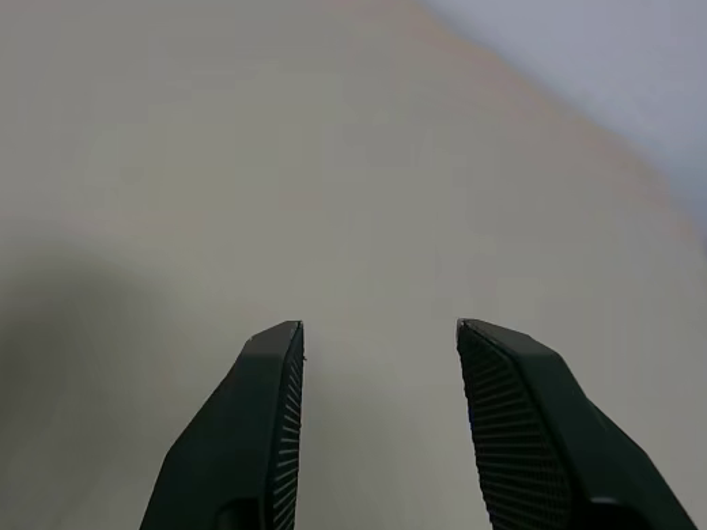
farther item, the point at (571,492) vs the point at (467,348) ... The point at (467,348).
line length the point at (467,348) to the point at (486,445) ... 18 millimetres.
farther from camera (the point at (486,445) vs the point at (165,480)) ... The point at (486,445).
